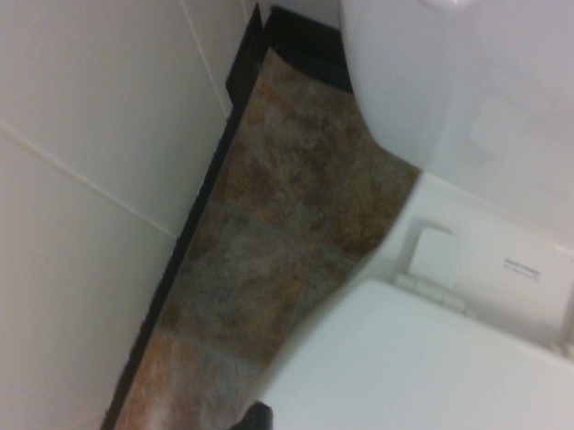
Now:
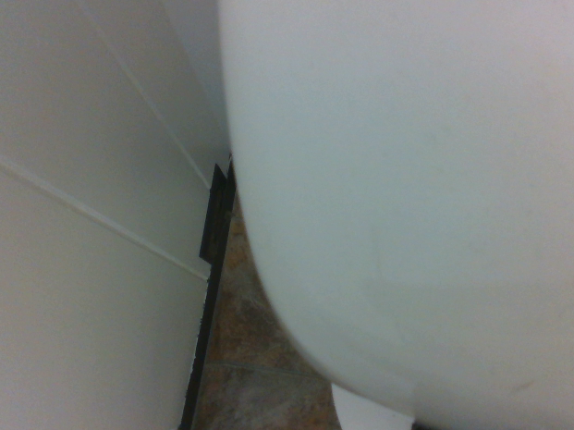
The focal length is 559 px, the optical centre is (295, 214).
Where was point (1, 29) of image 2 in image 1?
out of view
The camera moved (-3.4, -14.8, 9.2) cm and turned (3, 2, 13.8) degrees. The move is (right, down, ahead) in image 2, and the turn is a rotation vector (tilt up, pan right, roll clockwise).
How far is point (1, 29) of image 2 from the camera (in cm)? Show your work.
Same point in image 1: out of view, so can't triangulate
Estimated depth ≈ 31.2 cm
